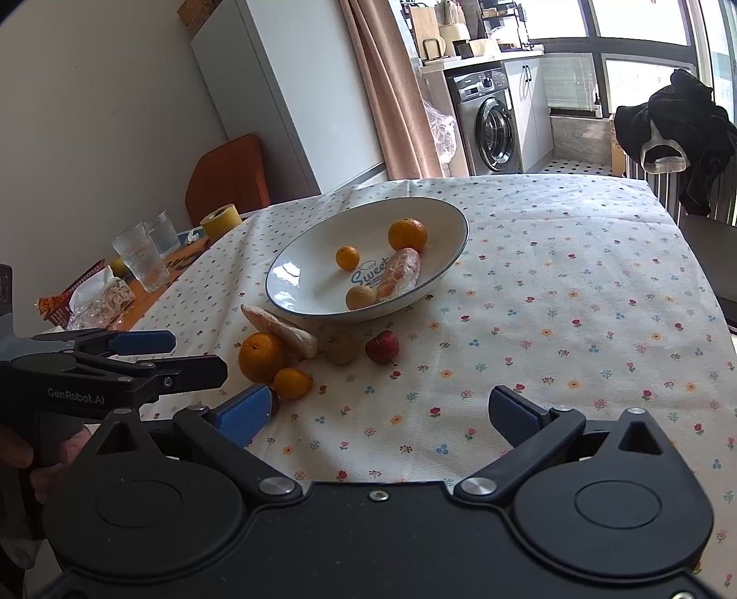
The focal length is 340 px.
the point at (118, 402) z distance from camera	113 mm
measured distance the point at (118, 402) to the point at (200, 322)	301 mm
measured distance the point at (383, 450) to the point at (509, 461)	150 mm
